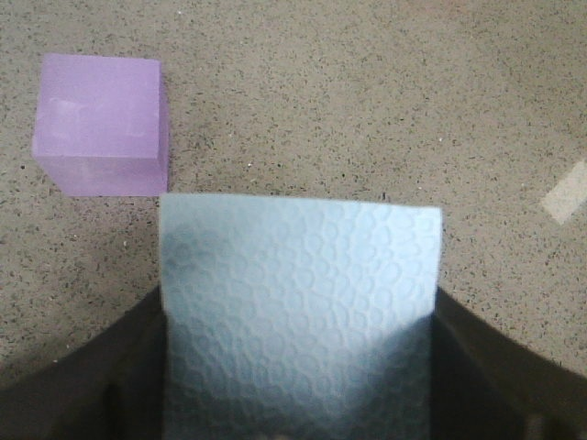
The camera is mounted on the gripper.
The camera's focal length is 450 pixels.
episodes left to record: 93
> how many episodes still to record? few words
93 episodes
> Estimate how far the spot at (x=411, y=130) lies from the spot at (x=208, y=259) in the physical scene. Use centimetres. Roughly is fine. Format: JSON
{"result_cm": 28}
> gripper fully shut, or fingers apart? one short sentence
The fingers are apart, with a pale blue block between them.
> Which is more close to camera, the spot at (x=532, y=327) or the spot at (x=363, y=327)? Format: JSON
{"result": "spot at (x=363, y=327)"}
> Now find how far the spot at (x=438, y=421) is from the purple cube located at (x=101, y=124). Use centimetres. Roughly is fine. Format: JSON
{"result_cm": 21}
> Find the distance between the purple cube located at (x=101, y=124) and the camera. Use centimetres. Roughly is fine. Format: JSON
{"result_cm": 23}
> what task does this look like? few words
Picking up or stacking blocks
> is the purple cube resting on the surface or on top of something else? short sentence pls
It's resting directly on the speckled surface.
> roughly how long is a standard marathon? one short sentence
A marathon is about 42.2 km long.
